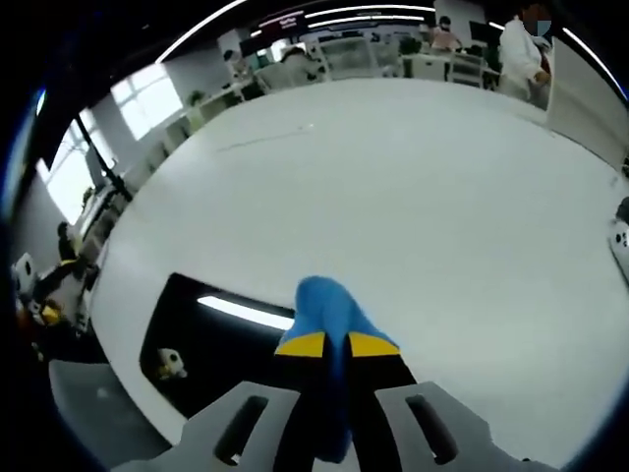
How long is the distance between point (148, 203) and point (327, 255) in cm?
60.0

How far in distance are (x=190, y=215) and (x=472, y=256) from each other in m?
0.430

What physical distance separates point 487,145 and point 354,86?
0.589m

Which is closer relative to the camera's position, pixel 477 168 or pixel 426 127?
pixel 477 168

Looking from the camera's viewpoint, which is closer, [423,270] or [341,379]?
[341,379]

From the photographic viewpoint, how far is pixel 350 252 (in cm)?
20.7

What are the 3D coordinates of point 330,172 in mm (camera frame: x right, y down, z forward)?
(7, -101, 293)

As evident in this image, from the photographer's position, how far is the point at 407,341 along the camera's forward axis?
144 millimetres

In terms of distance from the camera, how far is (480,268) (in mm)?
161

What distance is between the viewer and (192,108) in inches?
109.56

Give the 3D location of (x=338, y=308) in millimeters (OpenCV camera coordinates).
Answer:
(8, 40, 119)

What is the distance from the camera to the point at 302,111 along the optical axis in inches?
20.41

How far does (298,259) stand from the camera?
21.5 centimetres

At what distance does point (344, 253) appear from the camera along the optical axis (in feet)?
0.680

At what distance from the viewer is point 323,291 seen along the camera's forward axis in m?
0.130

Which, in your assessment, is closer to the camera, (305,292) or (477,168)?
(305,292)

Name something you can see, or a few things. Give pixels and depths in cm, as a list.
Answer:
- blue cloth [330, 310]: 11.9 cm
- table [413, 197]: 23.3 cm

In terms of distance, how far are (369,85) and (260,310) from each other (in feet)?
2.721
